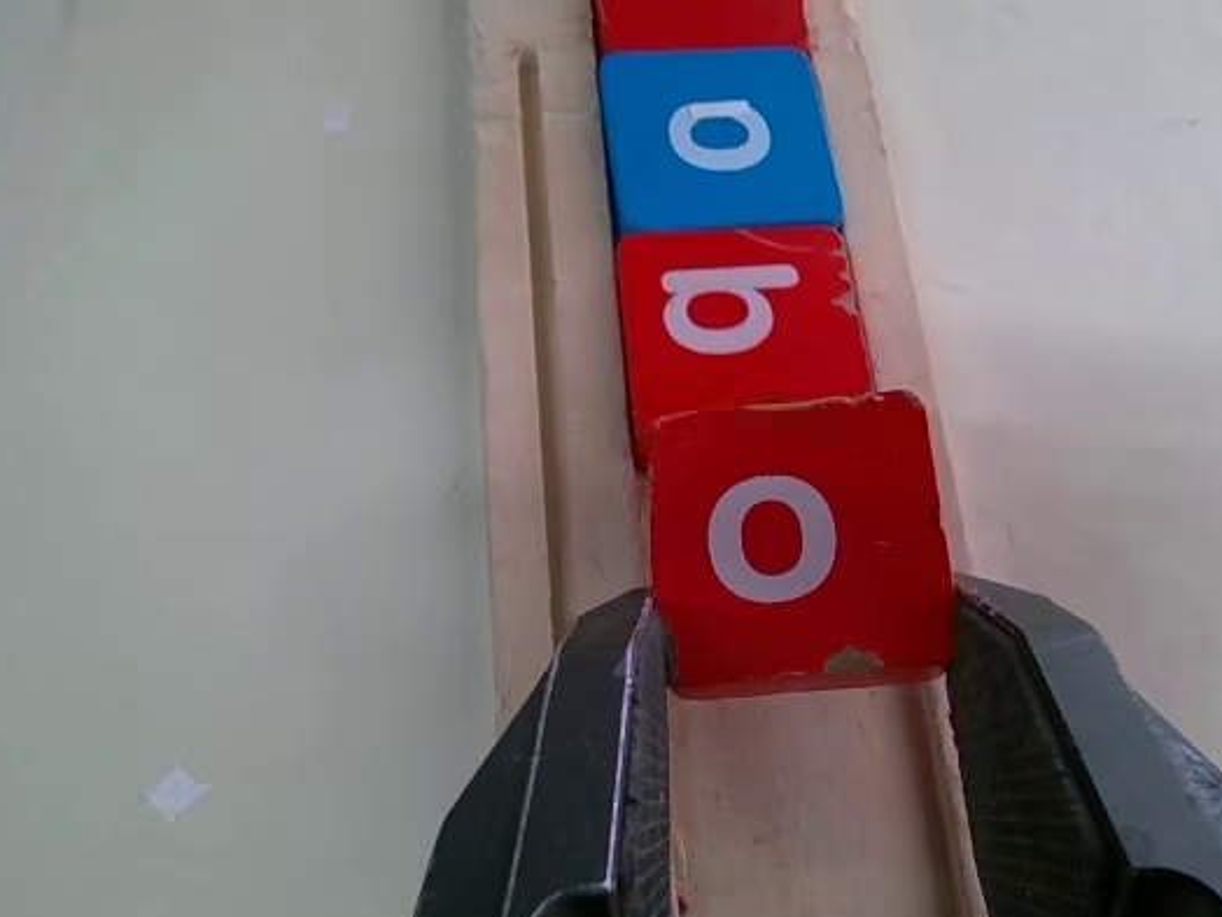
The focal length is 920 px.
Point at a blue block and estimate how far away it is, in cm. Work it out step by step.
Location: (742, 110)
Edges: (607, 143), (826, 136)
Span in the image = √((826 - 607)² + (143 - 136)²) = 219 px
Actual span ≈ 3.1 cm
Distance = focal length × actual span / span in the image = 920 × 3.1 / 219 = 13.0 cm
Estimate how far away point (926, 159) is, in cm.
14.4
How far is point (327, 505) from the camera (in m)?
0.122
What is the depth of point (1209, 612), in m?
0.123
